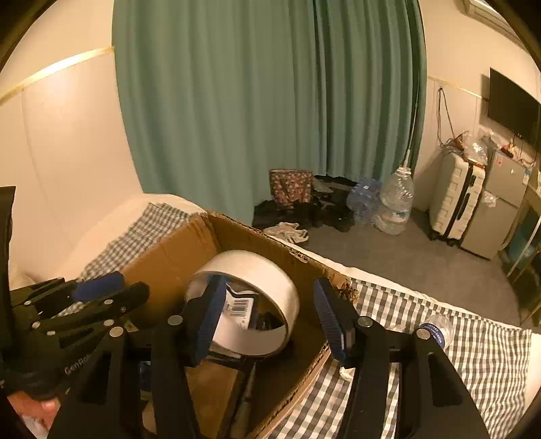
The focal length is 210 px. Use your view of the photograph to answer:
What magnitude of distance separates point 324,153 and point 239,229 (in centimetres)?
175.5

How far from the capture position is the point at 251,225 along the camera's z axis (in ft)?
4.32

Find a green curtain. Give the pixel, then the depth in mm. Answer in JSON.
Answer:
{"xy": [271, 101], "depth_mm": 1142}

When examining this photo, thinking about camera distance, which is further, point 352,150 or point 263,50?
point 352,150

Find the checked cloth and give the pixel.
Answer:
(456, 355)

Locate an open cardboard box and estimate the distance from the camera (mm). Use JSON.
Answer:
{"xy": [169, 250], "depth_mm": 248}

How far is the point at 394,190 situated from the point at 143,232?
4.265ft

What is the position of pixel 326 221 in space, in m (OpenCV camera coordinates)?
(0.381, -0.039, 1.378)

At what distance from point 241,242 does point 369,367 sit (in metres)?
0.22

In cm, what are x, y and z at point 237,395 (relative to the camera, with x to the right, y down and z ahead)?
(-3.7, 19.4, 18.0)

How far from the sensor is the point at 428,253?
43.13 inches

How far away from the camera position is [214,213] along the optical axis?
0.27 m

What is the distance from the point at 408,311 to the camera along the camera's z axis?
0.829 ft

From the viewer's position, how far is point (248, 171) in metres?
1.15

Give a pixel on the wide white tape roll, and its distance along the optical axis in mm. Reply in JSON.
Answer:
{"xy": [260, 284], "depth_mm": 150}

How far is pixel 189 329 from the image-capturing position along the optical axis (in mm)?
77

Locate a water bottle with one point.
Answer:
(436, 331)

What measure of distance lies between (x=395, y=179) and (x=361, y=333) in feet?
4.34

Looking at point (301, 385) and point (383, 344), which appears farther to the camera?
point (301, 385)

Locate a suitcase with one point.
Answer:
(453,199)

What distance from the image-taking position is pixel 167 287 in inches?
10.23

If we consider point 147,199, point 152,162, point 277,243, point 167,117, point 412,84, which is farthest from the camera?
point 412,84

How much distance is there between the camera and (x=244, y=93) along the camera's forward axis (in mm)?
946
